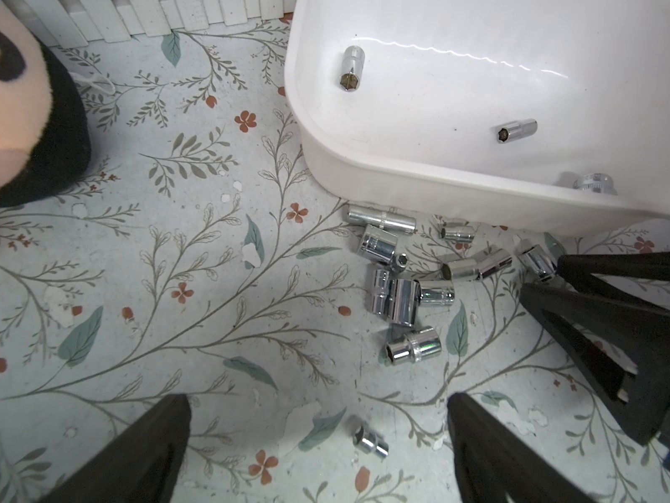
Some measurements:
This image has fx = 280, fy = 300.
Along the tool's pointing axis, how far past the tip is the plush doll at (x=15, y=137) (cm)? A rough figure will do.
Roughly 7 centimetres ahead of the tips.

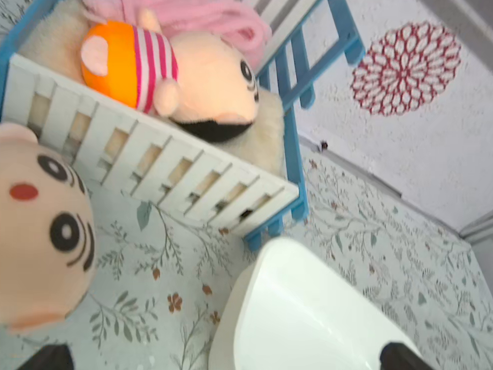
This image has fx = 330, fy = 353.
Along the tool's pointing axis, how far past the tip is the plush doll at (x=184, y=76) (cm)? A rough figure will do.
Roughly 24 centimetres ahead of the tips.

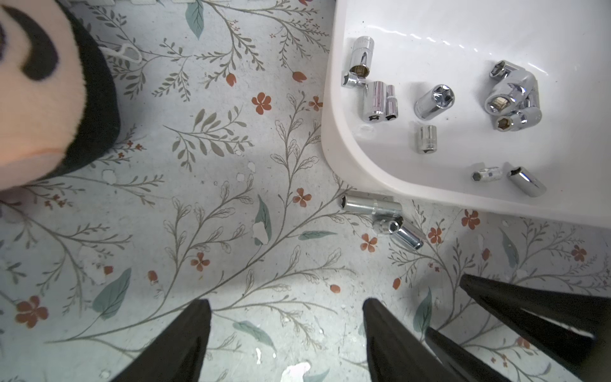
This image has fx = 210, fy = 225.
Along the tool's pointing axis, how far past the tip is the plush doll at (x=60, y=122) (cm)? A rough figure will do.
Roughly 4 centimetres ahead of the tips.

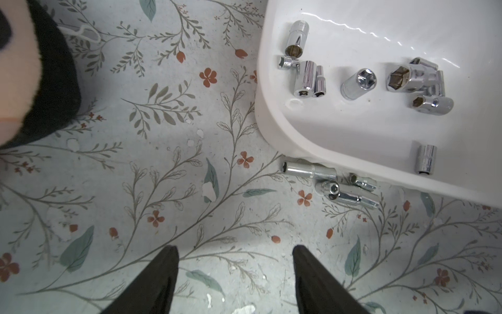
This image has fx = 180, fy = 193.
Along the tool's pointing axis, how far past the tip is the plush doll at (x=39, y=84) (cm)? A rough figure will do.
Roughly 4 centimetres ahead of the tips.

